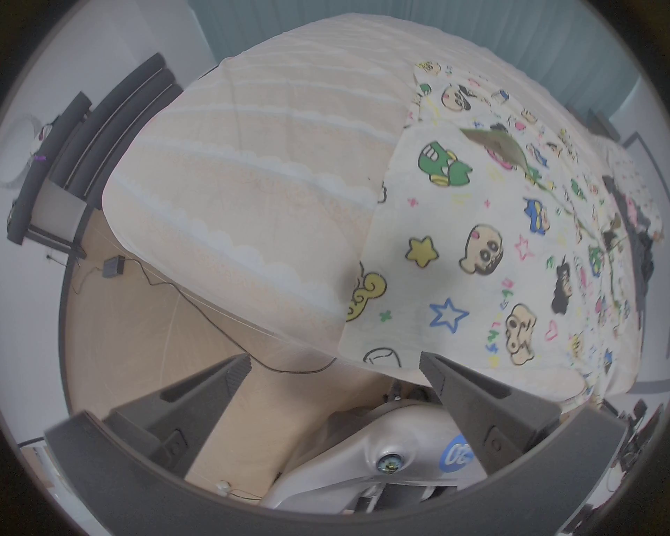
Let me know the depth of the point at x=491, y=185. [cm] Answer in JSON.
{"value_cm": 12.5}
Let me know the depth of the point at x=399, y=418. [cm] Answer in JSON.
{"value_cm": 26.5}
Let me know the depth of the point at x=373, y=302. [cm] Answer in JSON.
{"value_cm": 11.4}
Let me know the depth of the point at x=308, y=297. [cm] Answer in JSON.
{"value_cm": 11.8}
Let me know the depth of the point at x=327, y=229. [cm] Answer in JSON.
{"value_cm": 12.1}
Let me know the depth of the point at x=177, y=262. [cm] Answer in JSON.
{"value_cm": 13.5}
